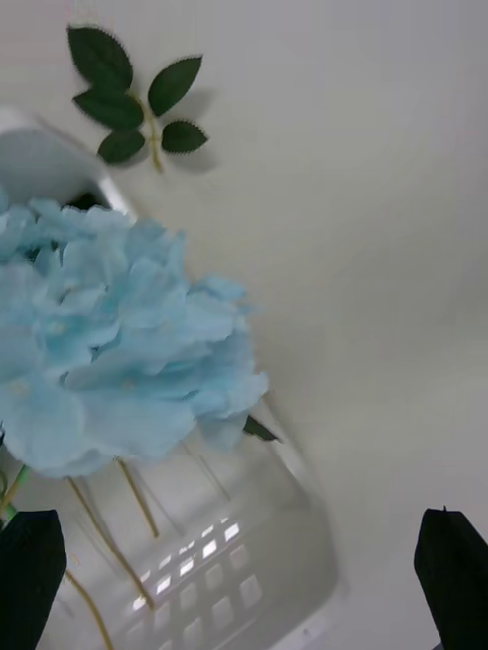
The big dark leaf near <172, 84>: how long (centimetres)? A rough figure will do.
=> 6 centimetres
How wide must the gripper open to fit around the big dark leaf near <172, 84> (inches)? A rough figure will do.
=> 1 inch
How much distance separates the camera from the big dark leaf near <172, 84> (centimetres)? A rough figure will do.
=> 33 centimetres
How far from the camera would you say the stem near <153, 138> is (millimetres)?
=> 355 millimetres
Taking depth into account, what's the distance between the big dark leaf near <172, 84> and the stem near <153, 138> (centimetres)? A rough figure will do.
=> 5 centimetres
